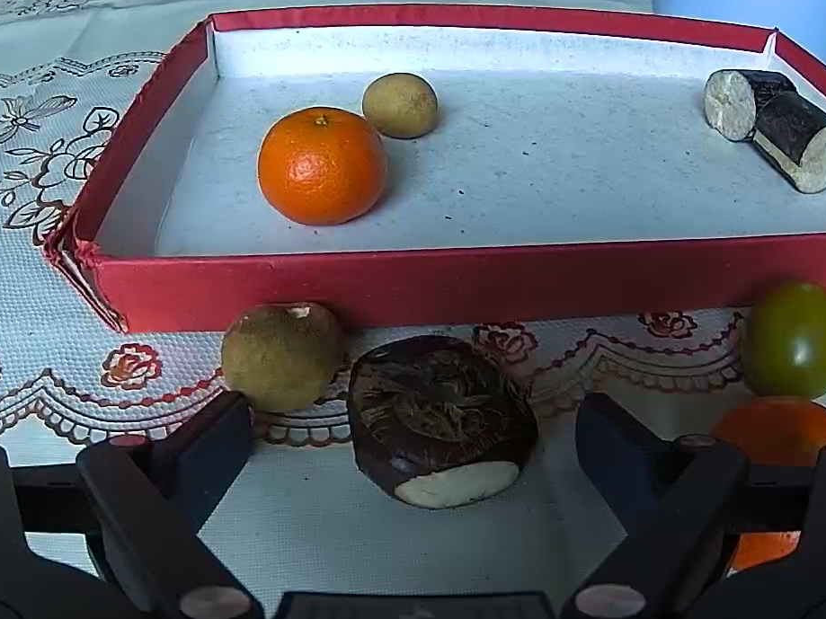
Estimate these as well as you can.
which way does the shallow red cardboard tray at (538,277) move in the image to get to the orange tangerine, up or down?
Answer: Up
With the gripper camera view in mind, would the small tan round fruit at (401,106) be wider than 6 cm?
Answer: No
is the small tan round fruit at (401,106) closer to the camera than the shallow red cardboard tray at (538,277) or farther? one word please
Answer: Farther
